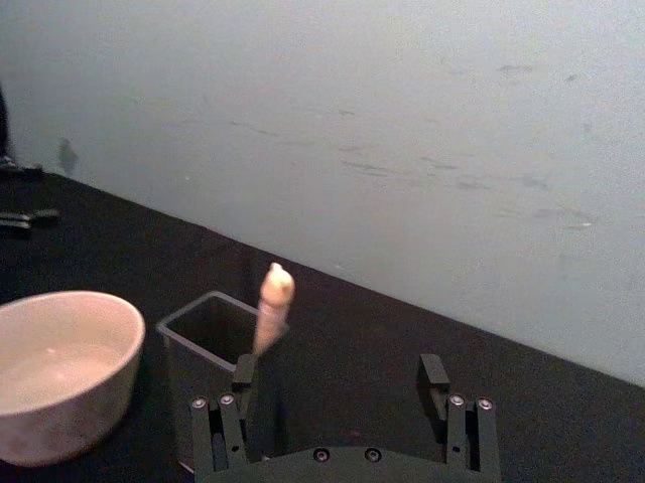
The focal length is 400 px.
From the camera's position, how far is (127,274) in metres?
0.51

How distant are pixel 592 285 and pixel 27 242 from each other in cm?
71.1

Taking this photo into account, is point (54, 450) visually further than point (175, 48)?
No

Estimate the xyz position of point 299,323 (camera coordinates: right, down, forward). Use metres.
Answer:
(-0.023, 0.092, 0.445)

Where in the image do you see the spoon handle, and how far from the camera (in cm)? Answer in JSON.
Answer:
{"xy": [273, 303], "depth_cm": 22.1}

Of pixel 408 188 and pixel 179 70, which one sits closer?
pixel 408 188

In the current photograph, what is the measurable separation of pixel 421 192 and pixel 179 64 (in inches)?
15.49

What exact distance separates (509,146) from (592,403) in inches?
10.22

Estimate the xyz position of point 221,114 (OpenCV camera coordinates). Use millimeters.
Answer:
(-141, -182, 563)

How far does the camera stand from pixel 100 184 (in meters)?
0.77

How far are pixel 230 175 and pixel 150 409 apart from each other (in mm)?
360

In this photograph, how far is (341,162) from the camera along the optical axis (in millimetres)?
495

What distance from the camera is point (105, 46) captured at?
63.3 centimetres

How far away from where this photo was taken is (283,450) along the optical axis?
30.6 centimetres

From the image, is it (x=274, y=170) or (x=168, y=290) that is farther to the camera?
(x=274, y=170)

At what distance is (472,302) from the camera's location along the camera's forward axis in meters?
0.47

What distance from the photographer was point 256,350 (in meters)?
0.24

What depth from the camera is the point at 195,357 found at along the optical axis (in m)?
0.22
